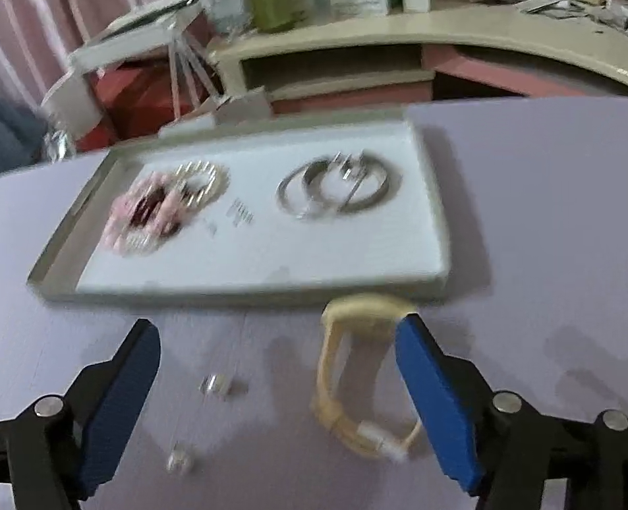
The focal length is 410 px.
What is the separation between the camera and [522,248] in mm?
242

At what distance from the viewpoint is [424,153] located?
29.5 centimetres

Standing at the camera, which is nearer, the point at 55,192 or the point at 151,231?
the point at 151,231

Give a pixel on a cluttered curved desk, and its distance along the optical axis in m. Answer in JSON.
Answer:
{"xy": [478, 34], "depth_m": 0.553}

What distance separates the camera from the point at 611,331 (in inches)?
7.45

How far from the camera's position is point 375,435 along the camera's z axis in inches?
6.45

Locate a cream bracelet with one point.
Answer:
(346, 377)

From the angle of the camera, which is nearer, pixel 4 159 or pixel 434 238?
pixel 434 238

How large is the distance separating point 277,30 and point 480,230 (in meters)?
0.562

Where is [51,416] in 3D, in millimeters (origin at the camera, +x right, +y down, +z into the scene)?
(-52, 35, 66)

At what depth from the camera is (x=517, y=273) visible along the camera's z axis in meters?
0.231

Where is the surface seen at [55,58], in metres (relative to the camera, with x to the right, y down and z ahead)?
(-0.714, -0.536, 0.866)

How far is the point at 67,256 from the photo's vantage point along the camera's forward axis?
0.959 ft

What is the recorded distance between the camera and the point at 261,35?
0.642 meters

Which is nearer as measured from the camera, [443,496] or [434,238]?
[443,496]

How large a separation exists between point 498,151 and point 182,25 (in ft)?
1.760

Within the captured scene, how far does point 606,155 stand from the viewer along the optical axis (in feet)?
0.945

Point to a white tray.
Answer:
(412, 265)

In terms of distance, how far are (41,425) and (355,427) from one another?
0.136m
